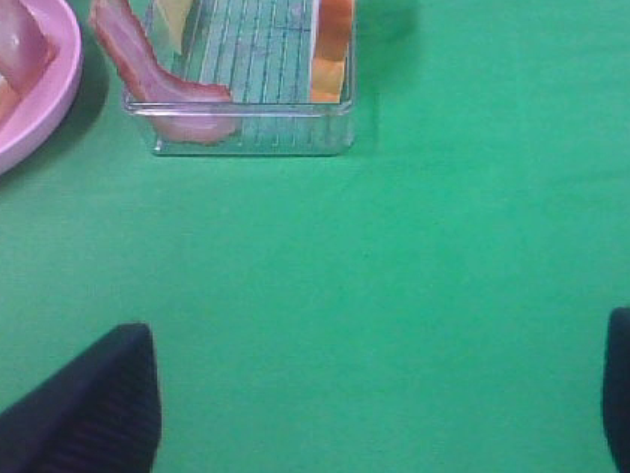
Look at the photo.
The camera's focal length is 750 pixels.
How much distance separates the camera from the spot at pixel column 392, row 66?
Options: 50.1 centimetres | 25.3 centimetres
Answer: 50.1 centimetres
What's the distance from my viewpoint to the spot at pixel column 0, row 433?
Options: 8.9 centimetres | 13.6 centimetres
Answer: 8.9 centimetres
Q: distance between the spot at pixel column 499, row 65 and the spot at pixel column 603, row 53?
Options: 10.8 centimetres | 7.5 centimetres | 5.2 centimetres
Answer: 7.5 centimetres
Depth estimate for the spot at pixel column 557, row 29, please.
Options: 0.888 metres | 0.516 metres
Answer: 0.516 metres
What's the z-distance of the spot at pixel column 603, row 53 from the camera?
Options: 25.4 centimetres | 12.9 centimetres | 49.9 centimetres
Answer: 49.9 centimetres
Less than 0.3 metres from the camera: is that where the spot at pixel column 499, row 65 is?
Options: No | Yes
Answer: No
